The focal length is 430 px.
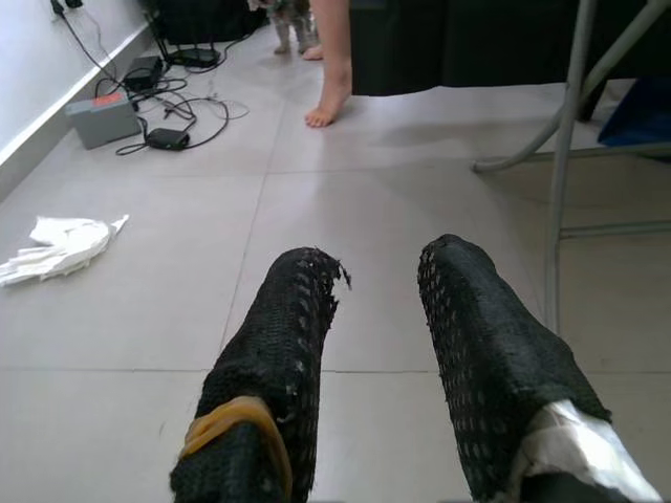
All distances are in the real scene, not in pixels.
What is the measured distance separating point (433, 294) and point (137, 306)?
927 millimetres

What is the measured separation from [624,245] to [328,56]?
905 millimetres

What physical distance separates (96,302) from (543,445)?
3.309 ft

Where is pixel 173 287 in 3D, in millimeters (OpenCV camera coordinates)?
(-350, 88, 923)

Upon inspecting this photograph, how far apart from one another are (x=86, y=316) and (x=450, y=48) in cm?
101.7

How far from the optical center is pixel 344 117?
4.470ft

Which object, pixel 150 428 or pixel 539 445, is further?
pixel 150 428

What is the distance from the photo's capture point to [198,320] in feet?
2.822

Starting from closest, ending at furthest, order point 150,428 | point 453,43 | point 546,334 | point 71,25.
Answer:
1. point 546,334
2. point 150,428
3. point 453,43
4. point 71,25

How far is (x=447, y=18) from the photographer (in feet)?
3.125

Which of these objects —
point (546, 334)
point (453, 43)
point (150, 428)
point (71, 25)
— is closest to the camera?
point (546, 334)

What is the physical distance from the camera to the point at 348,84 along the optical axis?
4.201ft

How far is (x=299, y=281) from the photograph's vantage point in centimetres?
7.8

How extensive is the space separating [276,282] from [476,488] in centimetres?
5.1

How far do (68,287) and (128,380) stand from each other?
1.024ft

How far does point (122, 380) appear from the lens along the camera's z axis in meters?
0.786

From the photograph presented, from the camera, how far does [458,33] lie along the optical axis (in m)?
0.977

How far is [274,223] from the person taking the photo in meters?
1.031

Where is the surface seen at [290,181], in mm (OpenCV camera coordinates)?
(-117, -176, 1143)

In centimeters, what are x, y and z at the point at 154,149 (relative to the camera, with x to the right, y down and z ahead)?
(-56.1, -30.6, 132.2)

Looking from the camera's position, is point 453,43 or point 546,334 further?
point 453,43

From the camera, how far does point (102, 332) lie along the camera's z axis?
0.861 metres

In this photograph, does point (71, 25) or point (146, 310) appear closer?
point (146, 310)
